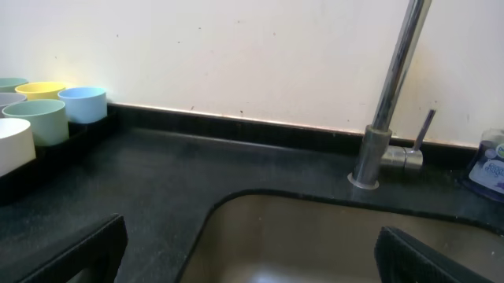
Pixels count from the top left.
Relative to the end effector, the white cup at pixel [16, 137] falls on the left.
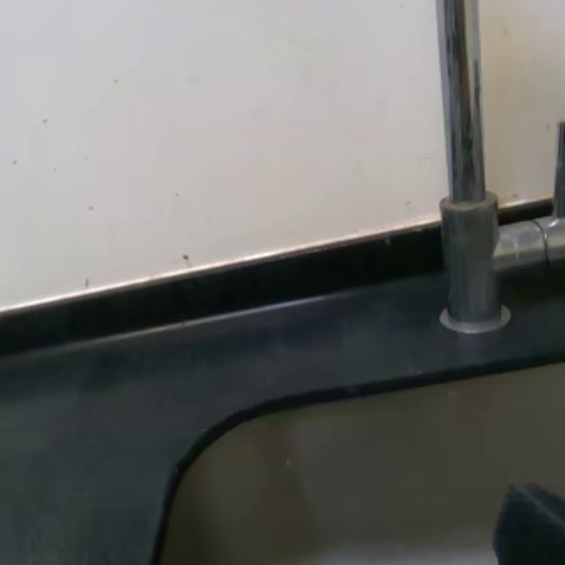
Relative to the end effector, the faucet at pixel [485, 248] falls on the right.
